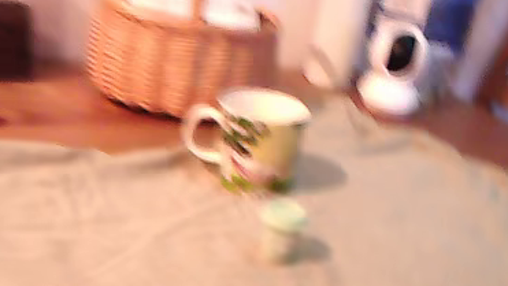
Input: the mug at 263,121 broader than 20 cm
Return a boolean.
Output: false
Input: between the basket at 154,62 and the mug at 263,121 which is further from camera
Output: the basket
